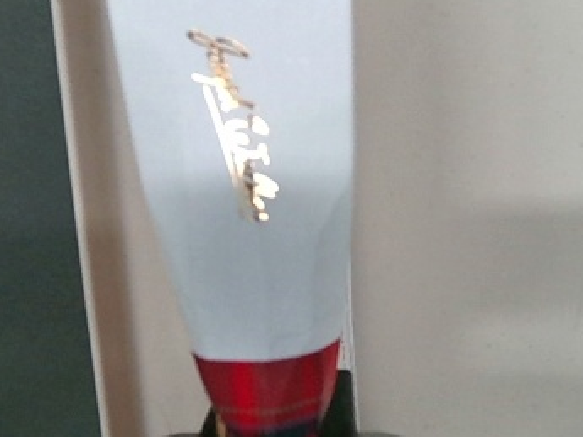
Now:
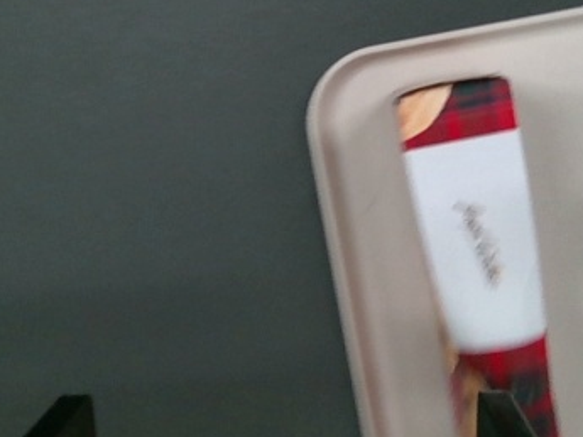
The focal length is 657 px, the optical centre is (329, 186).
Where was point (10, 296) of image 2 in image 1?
out of view
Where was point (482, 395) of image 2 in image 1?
on the gripper
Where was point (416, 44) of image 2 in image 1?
out of view
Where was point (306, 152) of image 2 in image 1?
[46, 4]
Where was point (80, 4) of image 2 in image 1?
out of view
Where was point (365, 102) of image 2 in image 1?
out of view
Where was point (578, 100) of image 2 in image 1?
out of view
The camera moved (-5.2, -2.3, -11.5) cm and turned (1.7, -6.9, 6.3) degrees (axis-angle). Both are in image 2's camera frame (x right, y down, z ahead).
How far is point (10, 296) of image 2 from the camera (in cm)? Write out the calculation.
Match in image 1: out of view, so can't triangulate
Depth by eye ~ 35.1 cm
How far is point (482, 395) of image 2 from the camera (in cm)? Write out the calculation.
Match in image 1: it moves with the camera, so can't triangulate
Depth by eye ~ 14.4 cm
